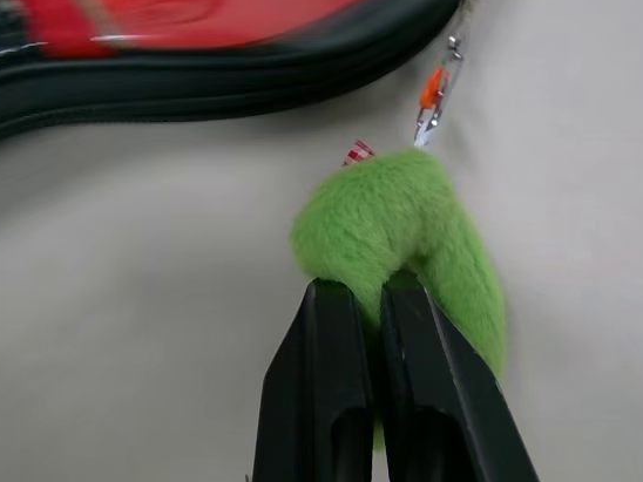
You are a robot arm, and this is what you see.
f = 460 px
> Tell me how far it is between the surface at 386,68 and the small green fuzzy tag at 414,233.
Looks like 67 mm.
> Okay, the surface at 83,183 versus the small green fuzzy tag at 414,233: which one's closer to the camera?
The small green fuzzy tag at 414,233 is closer to the camera.
> Camera-to-surface at 21,154 range?
Close to 117 mm.
